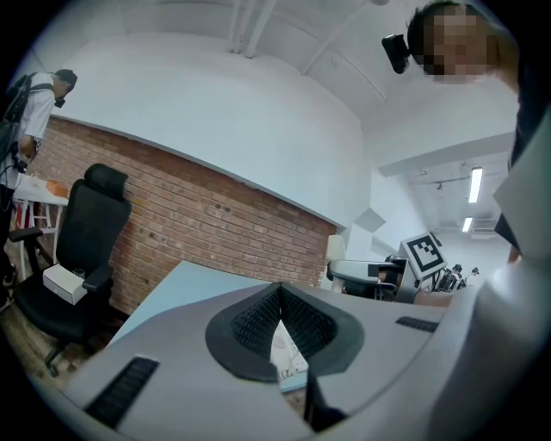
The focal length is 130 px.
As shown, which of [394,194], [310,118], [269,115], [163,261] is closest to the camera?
[163,261]

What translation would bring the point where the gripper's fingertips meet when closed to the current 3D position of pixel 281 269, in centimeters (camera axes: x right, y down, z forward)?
(2.2, 37.3, 95.2)

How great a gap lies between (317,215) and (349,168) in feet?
2.243

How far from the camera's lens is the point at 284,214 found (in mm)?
1091

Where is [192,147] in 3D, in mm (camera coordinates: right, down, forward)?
(-555, -466, 698)

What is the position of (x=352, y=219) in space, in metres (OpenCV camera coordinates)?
(0.737, 0.002, 1.178)

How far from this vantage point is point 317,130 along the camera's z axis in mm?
1109

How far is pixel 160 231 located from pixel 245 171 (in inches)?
28.55

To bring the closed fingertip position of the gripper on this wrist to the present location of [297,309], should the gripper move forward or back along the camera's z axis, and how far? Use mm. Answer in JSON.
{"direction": "back", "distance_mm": 28}

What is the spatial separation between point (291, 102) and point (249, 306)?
1.524 m

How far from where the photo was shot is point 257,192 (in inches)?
39.55

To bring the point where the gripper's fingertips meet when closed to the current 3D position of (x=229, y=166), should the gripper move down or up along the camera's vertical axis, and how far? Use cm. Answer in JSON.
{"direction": "up", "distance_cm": 39.9}

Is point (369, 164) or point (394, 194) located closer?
point (369, 164)

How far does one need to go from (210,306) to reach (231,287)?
756 millimetres

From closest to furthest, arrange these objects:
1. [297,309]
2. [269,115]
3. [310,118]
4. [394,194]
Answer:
[297,309] → [269,115] → [310,118] → [394,194]

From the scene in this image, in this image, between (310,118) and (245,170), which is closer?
(245,170)

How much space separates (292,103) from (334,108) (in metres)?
0.685

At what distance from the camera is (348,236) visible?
1.164 meters

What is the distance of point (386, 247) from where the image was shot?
166.4cm

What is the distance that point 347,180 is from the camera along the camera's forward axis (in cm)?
122.9

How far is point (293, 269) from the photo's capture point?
1108 mm

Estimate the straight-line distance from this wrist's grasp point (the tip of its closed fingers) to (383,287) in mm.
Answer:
171

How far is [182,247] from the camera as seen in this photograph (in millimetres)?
774

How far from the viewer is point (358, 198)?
1.174m

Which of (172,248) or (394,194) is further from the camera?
(394,194)

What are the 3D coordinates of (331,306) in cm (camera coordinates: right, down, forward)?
(3.2, 5.2, 6.6)

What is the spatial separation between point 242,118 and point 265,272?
48.20 inches
